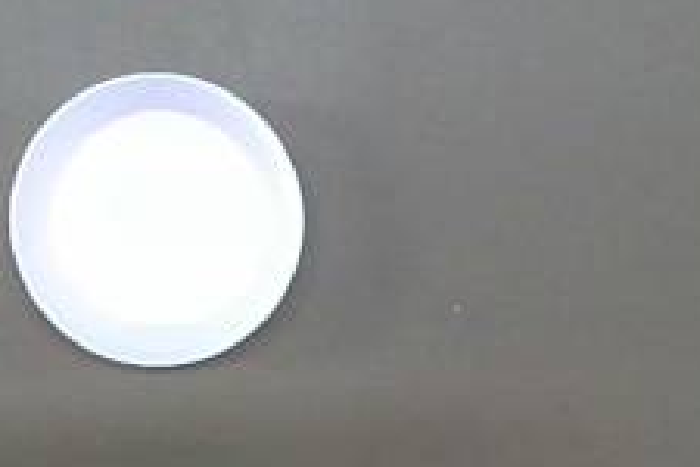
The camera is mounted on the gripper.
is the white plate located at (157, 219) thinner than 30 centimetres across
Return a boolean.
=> True
